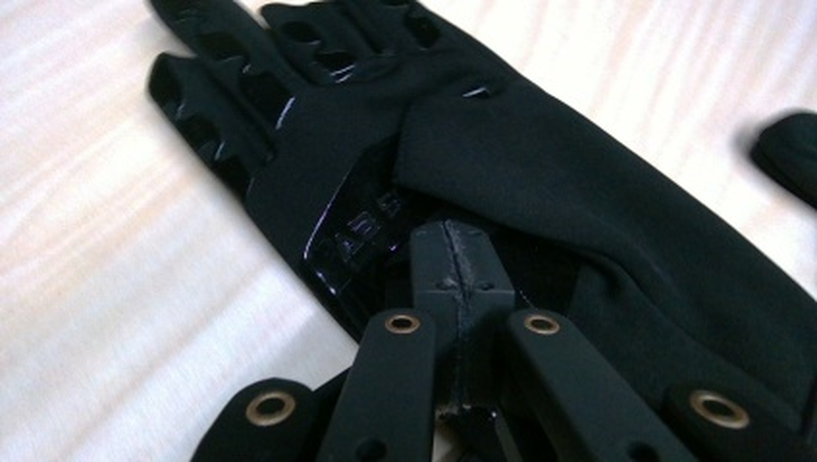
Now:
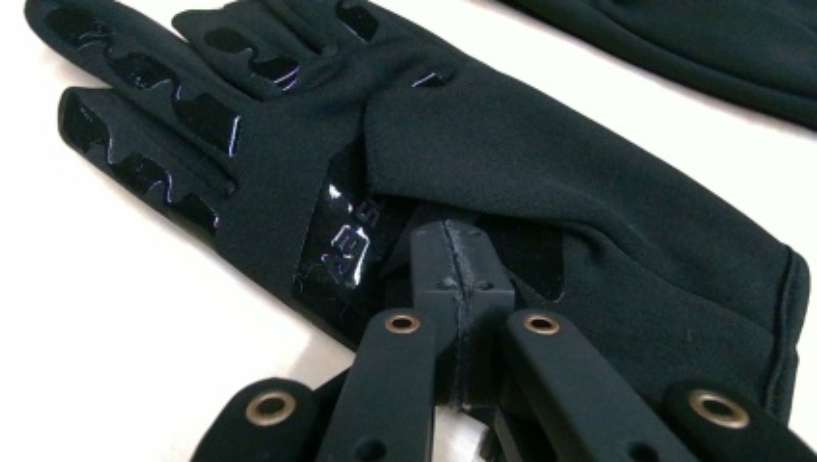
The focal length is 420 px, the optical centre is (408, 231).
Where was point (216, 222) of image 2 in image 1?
moved
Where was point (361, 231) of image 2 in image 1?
moved
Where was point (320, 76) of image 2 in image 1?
moved
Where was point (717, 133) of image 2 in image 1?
out of view
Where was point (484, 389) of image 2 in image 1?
on the gripper
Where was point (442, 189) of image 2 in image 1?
moved
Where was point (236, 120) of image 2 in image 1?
moved
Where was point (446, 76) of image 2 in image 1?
moved
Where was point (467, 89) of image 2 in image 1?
moved
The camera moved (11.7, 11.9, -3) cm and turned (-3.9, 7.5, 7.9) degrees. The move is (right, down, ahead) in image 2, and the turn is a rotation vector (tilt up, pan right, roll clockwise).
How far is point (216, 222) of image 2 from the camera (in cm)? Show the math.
In image 1: it moved, so can't triangulate
Depth ≈ 9.8 cm
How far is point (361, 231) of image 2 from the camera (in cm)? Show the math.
In image 1: it moved, so can't triangulate
Depth ≈ 10.2 cm
